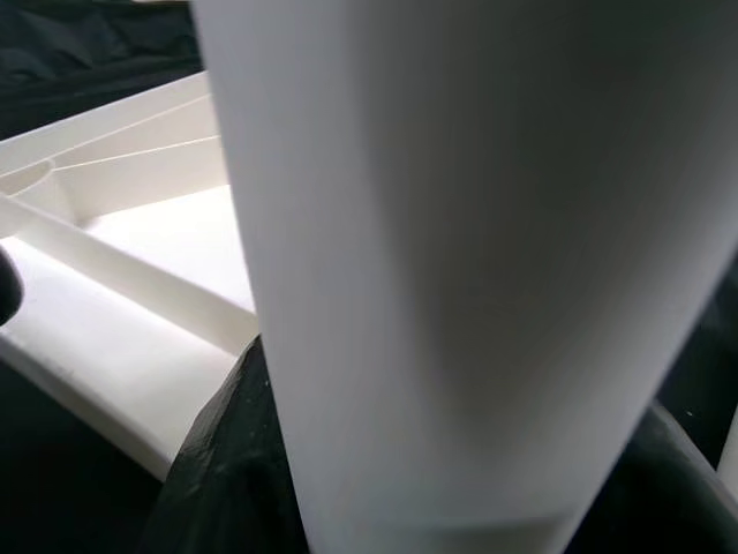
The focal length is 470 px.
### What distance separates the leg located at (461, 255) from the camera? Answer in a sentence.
Judging by eye, the leg located at (461, 255) is 2 inches from the camera.

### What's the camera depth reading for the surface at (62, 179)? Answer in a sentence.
In camera coordinates, the surface at (62, 179) has a depth of 10 inches.

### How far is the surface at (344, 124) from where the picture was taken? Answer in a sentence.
The camera sees the surface at (344, 124) at a depth of 2 inches.

